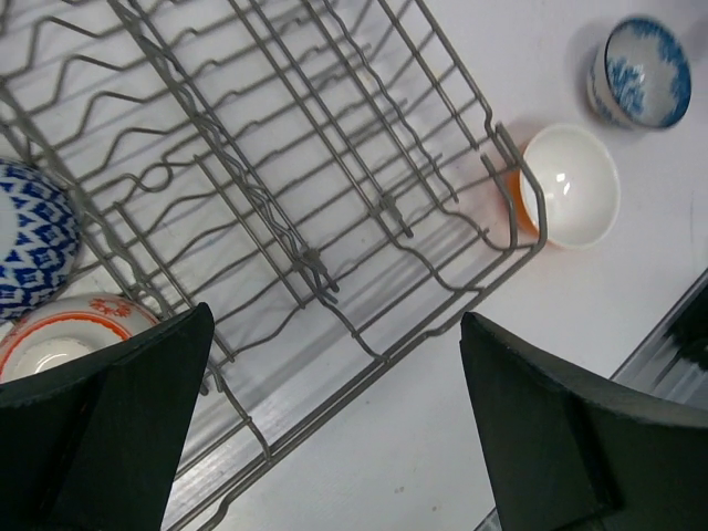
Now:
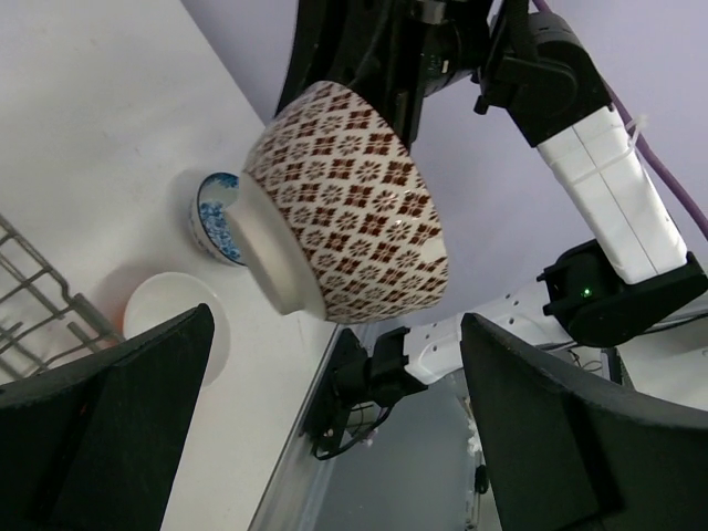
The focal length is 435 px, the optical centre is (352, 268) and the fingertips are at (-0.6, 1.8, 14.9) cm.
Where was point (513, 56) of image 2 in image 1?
out of view
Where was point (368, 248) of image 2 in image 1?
out of view
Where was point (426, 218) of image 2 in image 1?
out of view
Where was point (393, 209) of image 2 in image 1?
out of view
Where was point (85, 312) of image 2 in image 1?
[502, 141]
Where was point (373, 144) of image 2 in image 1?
out of view
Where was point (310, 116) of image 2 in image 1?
out of view
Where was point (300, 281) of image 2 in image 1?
out of view
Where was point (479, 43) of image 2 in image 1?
out of view
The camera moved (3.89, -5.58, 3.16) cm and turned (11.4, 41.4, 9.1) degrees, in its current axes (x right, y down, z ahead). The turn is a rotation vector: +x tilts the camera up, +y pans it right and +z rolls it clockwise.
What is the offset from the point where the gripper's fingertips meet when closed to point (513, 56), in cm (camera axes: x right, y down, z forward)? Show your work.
Same point in image 1: out of view, so can't triangulate
Estimated depth ≈ 26.4 cm
Right of the camera ≈ 9.9 cm
Down from the camera ≈ -13.0 cm
Offset = (right, down, depth) - fingertips = (9.9, -13.0, 26.4) - (-0.6, 1.8, 14.9) = (10.5, -14.8, 11.5) cm
Would closing now pinch that exact spot? no
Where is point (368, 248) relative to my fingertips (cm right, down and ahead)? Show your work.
Same point in image 1: out of view, so can't triangulate
Estimated depth ≈ 15.8 cm
Right of the camera = (x - centre x) × depth / focal length = (368 - 352) × 15.8 / 435 = 0.6 cm
Down from the camera = (y - centre y) × depth / focal length = (248 - 268) × 15.8 / 435 = -0.7 cm
Offset = (right, down, depth) - fingertips = (0.6, -0.7, 15.8) - (-0.6, 1.8, 14.9) = (1.2, -2.5, 0.9) cm
Would closing now pinch that exact spot? no
